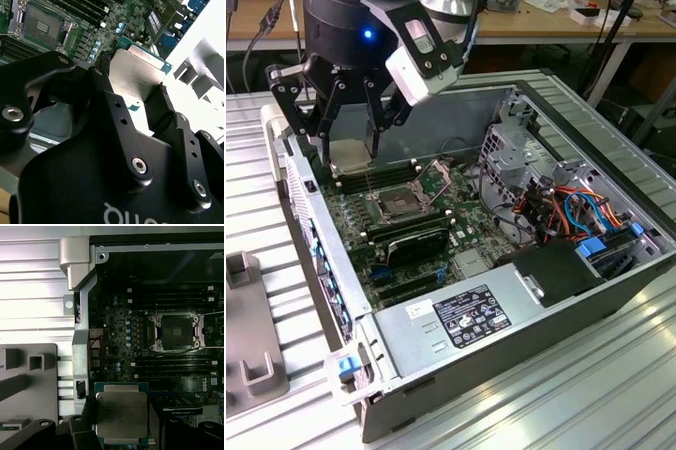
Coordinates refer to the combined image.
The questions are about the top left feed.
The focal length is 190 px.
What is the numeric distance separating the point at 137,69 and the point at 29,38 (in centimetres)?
25.7

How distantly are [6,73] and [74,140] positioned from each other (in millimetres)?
40

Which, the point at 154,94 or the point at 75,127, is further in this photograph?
the point at 154,94

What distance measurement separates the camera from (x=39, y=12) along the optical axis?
29.1cm

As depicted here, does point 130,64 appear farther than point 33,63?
Yes

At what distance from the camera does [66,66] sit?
4.09 inches

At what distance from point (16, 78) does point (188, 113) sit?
0.43 metres

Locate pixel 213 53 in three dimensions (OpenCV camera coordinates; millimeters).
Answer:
(190, -109, 338)

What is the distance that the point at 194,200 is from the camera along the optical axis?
6.9 cm

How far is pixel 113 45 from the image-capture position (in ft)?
1.06

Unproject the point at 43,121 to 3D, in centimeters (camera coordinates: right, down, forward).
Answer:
(-10.5, 1.4, 28.6)

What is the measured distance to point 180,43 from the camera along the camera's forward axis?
0.17m

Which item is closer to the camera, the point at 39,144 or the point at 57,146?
the point at 57,146

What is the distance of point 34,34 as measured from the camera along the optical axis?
0.31m

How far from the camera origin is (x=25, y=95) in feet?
0.24

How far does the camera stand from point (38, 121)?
0.28 meters

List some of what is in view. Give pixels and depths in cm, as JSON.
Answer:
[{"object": "cpu", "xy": [137, 70], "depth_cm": 14.2}]

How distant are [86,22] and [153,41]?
5.45 inches
